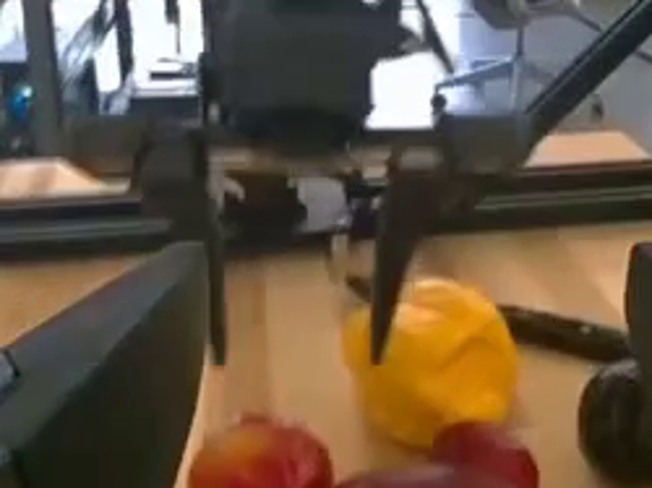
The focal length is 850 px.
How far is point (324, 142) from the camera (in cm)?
32.5
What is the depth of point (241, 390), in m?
0.466
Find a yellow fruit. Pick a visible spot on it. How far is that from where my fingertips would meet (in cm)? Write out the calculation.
Where the fingertips would meet: pixel (433, 281), depth ≈ 11.0 cm
Yellow fruit: pixel (439, 384), depth ≈ 39.8 cm
Ahead = object depth − fingertip depth = 39.8 − 11.0 = 28.8 cm
Right of the fingertips ≈ 3.0 cm
Down from the fingertips ≈ 9.9 cm
Straight-line distance = √(ahead² + right² + down²) = √(28.8² + 3.0² + 9.9²) = 30.6 cm
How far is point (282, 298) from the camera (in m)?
0.552
